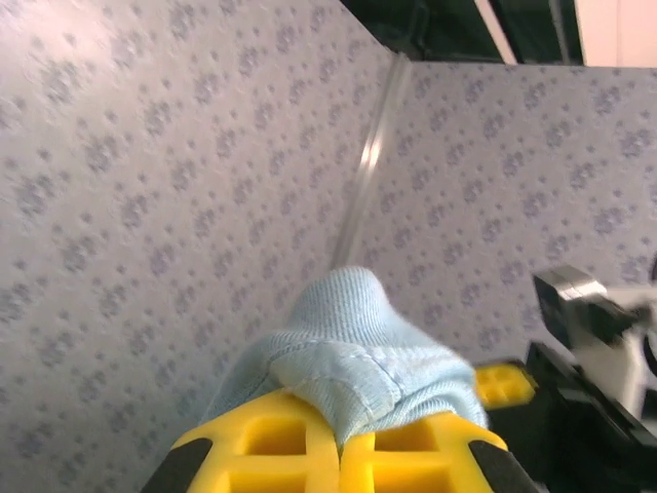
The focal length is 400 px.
direct distance pixel (311, 369)–pixel (409, 62) (millimetres) = 936
foreground pick, pixel (94, 167) vs pixel (326, 424) = pixel (326, 424)
measured distance pixel (326, 424) to pixel (389, 244) (millimetres) = 825
pixel (311, 369) distance from lens (millimetres) = 74
measured depth of pixel (409, 62) (millimetres) = 887
